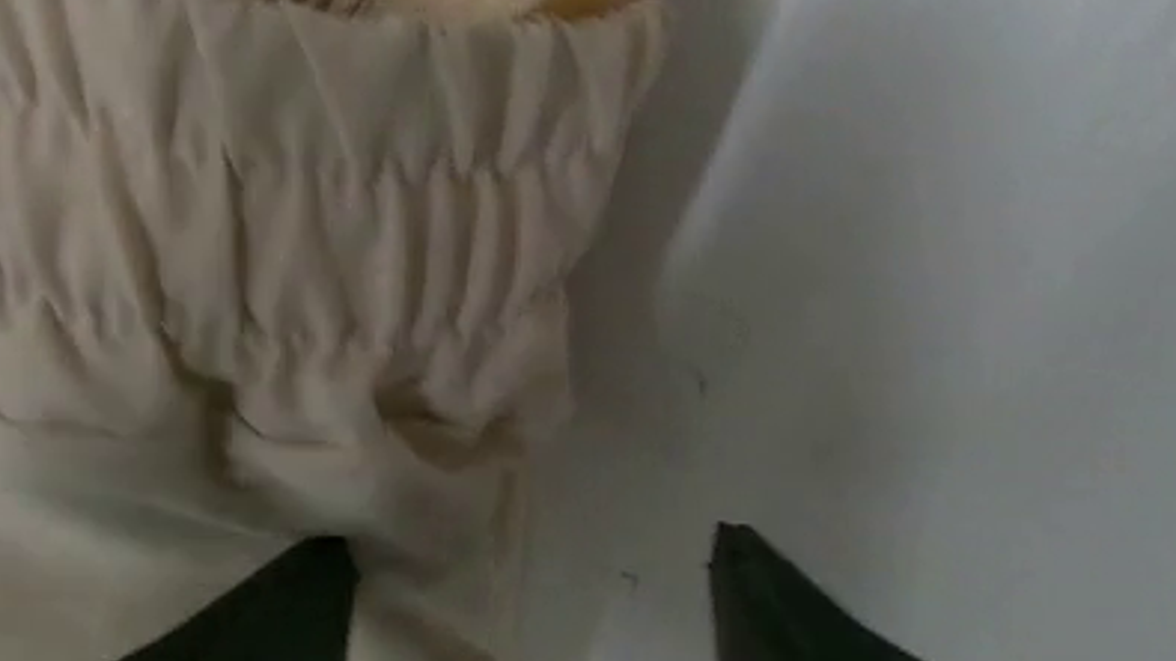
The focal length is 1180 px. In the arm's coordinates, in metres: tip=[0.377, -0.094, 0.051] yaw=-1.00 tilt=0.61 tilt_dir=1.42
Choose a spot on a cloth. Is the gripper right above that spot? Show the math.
Cloth: pixel (78, 251)
Where the gripper would land: (530, 553)
Gap right in the image: about -0.029 m
Gap up in the image: about 0.047 m
Image right, in the arm's axes = (cos(yaw), sin(yaw)) = (cos(-1.00), sin(-1.00)) = (0.540, -0.841)
Image up, in the arm's axes = (-sin(yaw), cos(yaw)) = (0.841, 0.540)
Move = gap right * image right + gap up * image up = -0.029 * (0.540, -0.841) + 0.047 * (0.841, 0.540) = (0.024, 0.050) m
Target = tip + move = (0.377, -0.094) + (0.024, 0.050) = (0.401, -0.044) m
Length of the move = sqrt(0.024^2 + 0.050^2) = 0.055 m
Lined up (within 0.02 m)? 0.055 >= 0.02, so no
